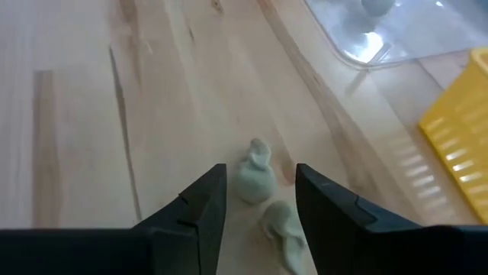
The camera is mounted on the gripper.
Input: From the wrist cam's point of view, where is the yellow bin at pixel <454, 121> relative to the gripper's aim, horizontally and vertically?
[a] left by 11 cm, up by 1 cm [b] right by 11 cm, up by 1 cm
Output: [b] right by 11 cm, up by 1 cm
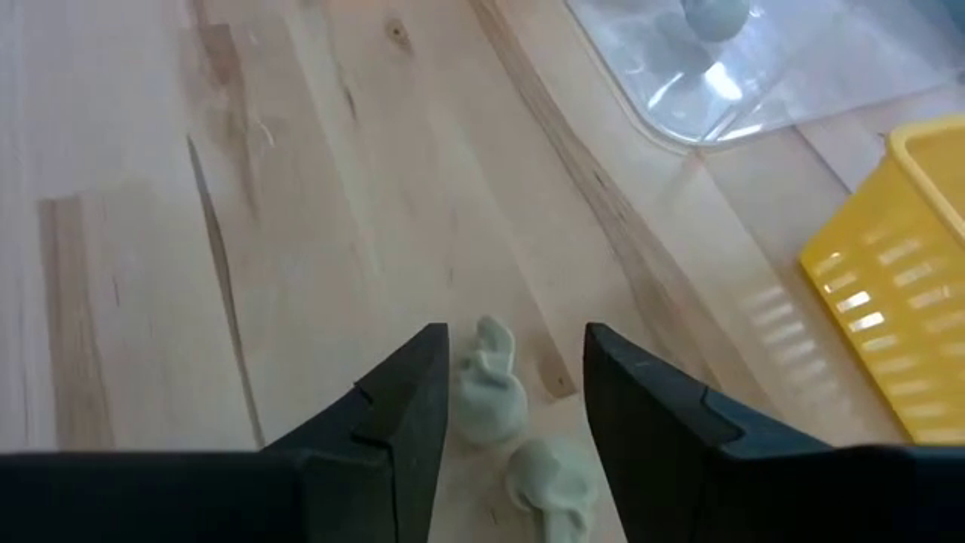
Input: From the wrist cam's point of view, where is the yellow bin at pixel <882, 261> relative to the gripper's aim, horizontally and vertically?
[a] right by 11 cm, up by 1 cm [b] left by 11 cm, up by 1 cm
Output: [a] right by 11 cm, up by 1 cm
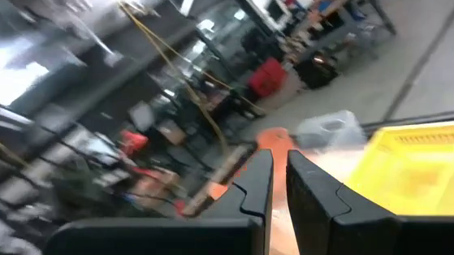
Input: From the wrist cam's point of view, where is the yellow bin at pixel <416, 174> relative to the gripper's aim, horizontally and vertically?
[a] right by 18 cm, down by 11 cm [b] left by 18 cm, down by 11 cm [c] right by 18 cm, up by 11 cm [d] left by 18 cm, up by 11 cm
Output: [a] right by 18 cm, down by 11 cm
